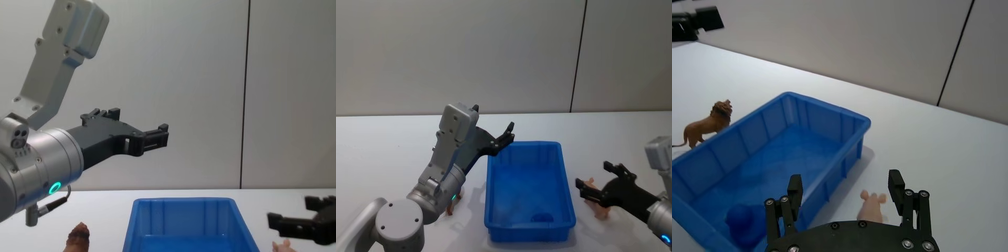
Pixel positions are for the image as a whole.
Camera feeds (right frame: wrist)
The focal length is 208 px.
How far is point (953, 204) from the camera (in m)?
0.287
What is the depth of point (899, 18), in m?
0.426
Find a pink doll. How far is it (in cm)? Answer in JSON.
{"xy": [871, 208], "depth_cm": 23.2}
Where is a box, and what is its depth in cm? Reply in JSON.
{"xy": [824, 105], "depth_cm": 35.1}
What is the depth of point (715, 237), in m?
0.186
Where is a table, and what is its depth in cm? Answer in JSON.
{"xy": [924, 137], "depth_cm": 39.6}
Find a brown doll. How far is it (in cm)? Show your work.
Location: (707, 124)
Edge pixels: (681, 146), (731, 106)
Apparent size = sqrt((731 - 681)^2 + (146 - 106)^2) = 64 px
Actual size: about 10.7 cm
Depth = focal length * actual size / apparent size = 208 * 10.7 / 64 = 34.8 cm
